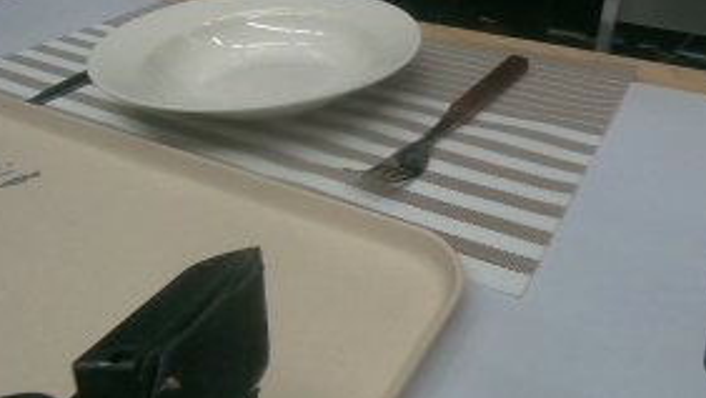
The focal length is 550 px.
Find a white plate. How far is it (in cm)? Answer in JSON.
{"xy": [254, 48], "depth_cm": 41.4}
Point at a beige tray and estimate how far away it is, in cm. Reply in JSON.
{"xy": [41, 261], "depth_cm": 24.3}
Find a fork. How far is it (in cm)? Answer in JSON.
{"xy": [444, 123], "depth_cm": 33.6}
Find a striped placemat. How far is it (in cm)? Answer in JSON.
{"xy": [529, 176], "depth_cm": 30.0}
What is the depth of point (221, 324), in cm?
7.4
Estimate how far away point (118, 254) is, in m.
0.25
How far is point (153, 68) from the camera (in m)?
0.36
